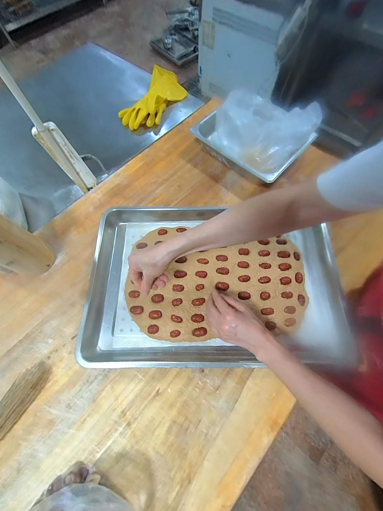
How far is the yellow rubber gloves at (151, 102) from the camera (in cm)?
78.2
